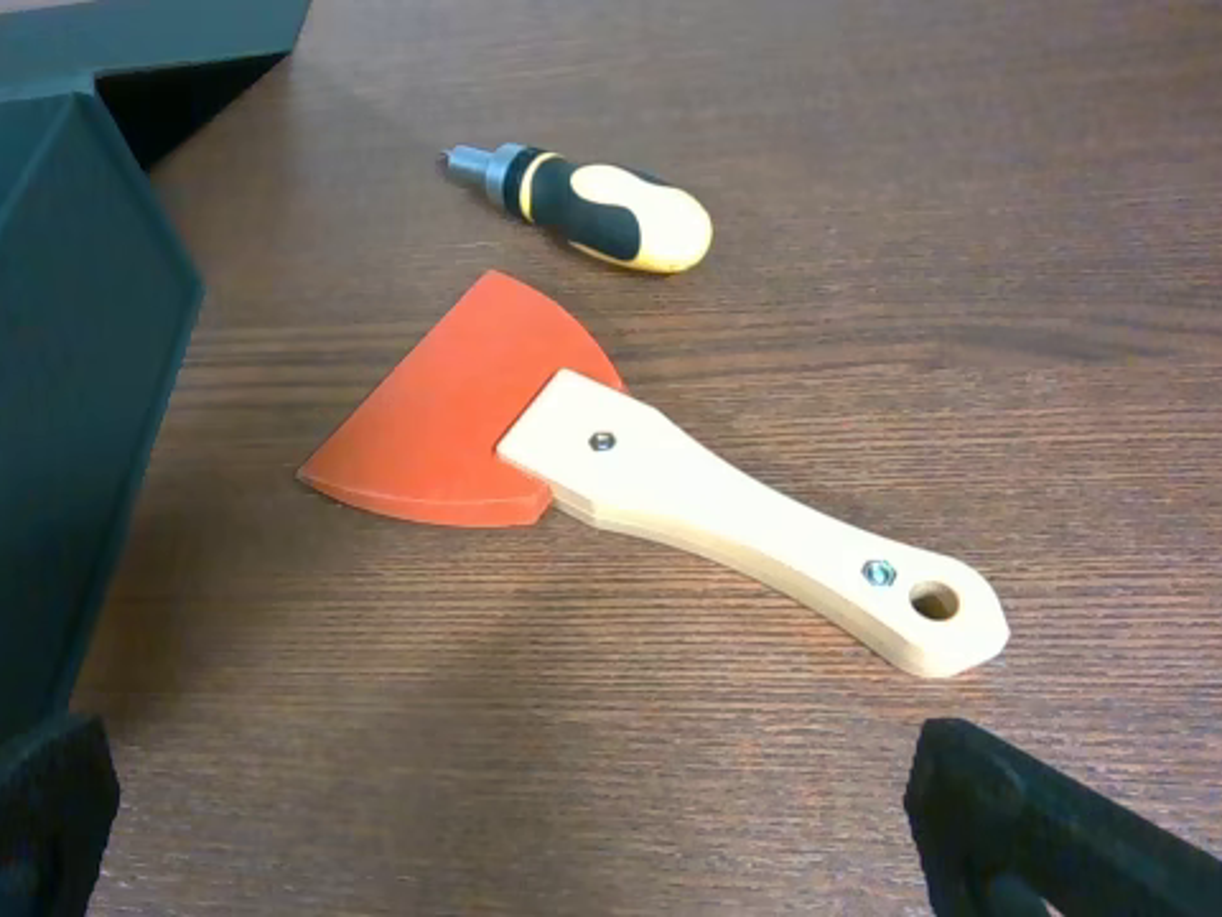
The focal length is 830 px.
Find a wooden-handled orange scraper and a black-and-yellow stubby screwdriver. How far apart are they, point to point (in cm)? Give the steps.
Wooden-handled orange scraper: pixel (502, 429), depth ≈ 23.7 cm
Black-and-yellow stubby screwdriver: pixel (632, 220), depth ≈ 26.0 cm
Difference in the image plane ≈ 7.8 cm
Depth difference = 26.0 - 23.7 = 2.3 cm
Straight-line distance = sqrt(difference in the image plane^2 + depth difference^2) = sqrt(7.8^2 + 2.3^2) = 8.1 cm
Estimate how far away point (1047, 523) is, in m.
0.212
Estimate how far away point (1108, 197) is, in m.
0.276
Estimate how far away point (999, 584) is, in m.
0.205
